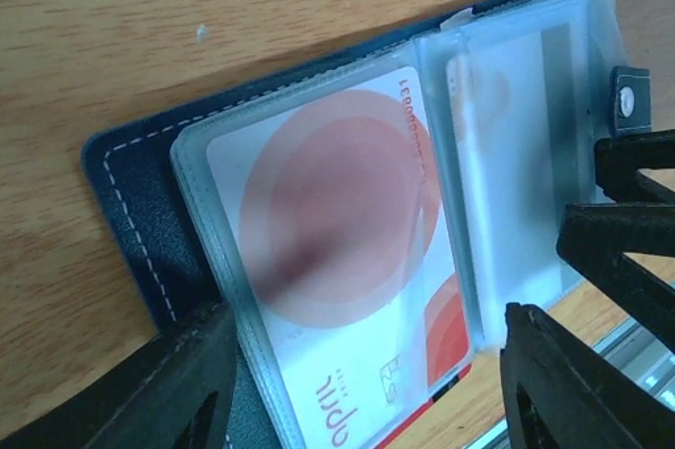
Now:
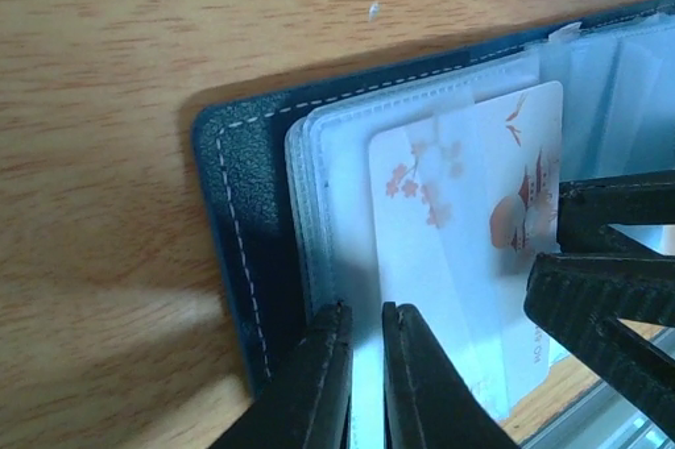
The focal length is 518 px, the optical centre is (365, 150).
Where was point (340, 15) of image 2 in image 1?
[164, 40]
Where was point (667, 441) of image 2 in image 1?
hidden
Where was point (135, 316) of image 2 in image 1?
out of view
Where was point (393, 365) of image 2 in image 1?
on the gripper
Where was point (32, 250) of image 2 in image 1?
out of view
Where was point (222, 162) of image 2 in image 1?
moved
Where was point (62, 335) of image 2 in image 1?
out of view
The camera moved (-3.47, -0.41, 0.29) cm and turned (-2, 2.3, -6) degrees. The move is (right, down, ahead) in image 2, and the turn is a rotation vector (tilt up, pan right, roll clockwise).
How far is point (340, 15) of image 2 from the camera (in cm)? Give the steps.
Match in image 1: (164, 40)
Lens distortion: small
With the camera's turn undone = (164, 40) rotated by (2, -2.3, 6) degrees = (152, -3)
Shift in x = 152 - 340 = -188 px
Pixels from centre = 152 - 365 = -213 px
Depth = (focal length × move right - pixels from centre × move ahead) / shift = (518 × (-3.47) - (-213) × 0.29) / (-188) = (-1797.46 - (-61.77)) / (-188) = -1735.69 / (-188) = 9.2 cm
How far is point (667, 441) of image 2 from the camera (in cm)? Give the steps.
Match in image 1: hidden, so can't triangulate
Estimated depth ≈ 27.3 cm
